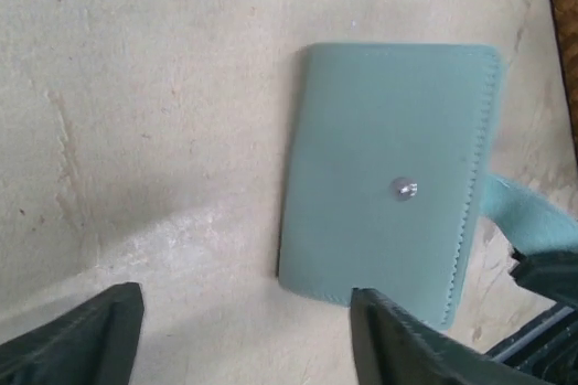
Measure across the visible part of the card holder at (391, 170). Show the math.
Actual span ≈ 8.0 cm
Edges: (286, 158), (483, 191)
Apparent span = sqrt((483 - 286)^2 + (191 - 158)^2) = 200 px
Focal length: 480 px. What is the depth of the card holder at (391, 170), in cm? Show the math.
Distance from the camera = focal length * actual span / apparent span = 480 * 8.0 / 200 = 19.2 cm
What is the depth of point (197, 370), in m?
0.20
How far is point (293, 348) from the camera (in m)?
0.24
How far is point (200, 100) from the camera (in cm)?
17.6
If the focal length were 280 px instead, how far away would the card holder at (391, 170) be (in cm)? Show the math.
Distance from the camera = focal length * actual span / apparent span = 280 * 8.0 / 200 = 11.2 cm
